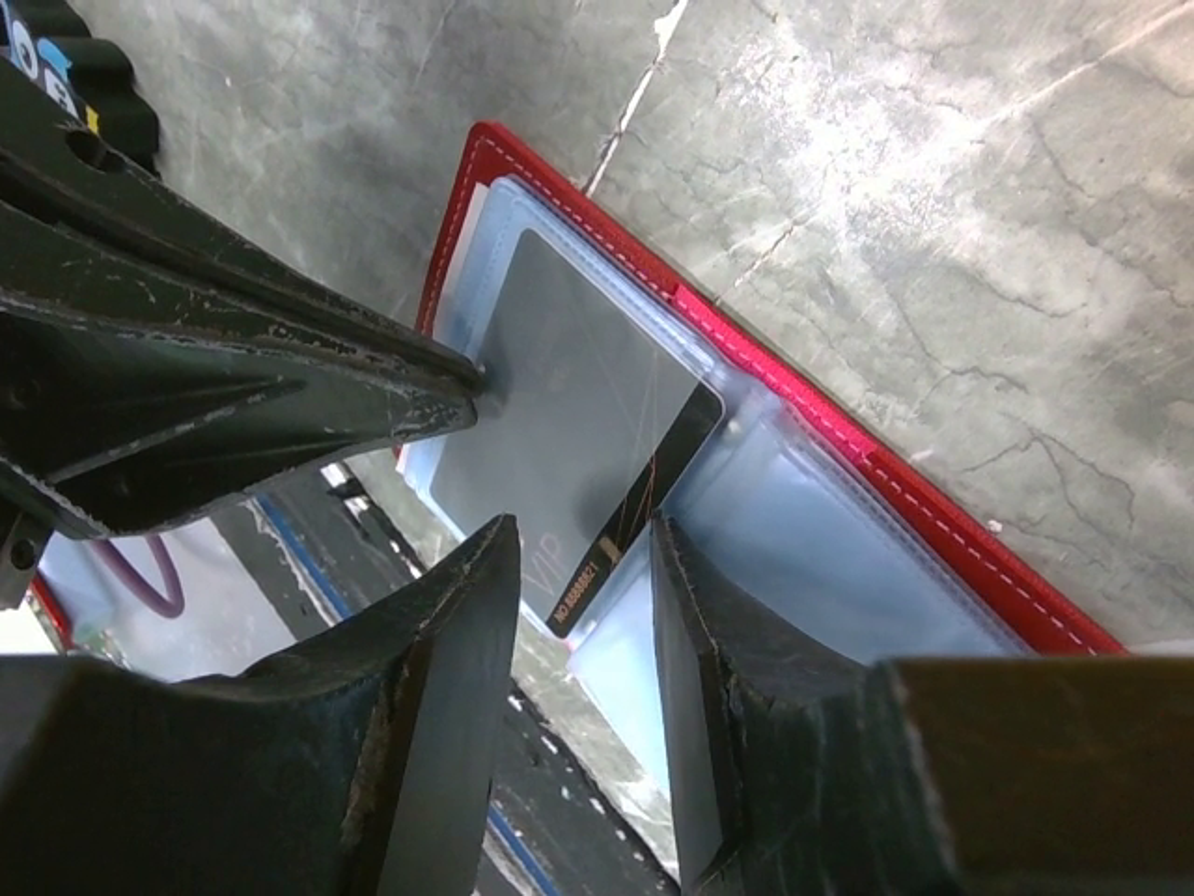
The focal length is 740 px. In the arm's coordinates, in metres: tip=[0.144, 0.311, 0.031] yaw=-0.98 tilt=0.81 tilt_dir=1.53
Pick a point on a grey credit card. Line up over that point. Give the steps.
Grey credit card: pixel (594, 420)
Where the gripper would land: (612, 518)
Error right in the picture ≈ -0.005 m
Error up in the picture ≈ 0.021 m
Picture right, in the arm's axes = (cos(yaw), sin(yaw)) = (cos(-0.98), sin(-0.98)) = (0.557, -0.830)
Picture up, in the arm's axes = (-sin(yaw), cos(yaw)) = (0.830, 0.557)
Move = error right × picture right + error up × picture up = -0.005 × (0.557, -0.830) + 0.021 × (0.830, 0.557) = (0.015, 0.016) m
New position = tip + move = (0.144, 0.311) + (0.015, 0.016) = (0.159, 0.327) m
Length of the move = √(0.015² + 0.016²) = 0.022 m
Lined up already (within 0.02 m)? 0.022 ≥ 0.02, so no
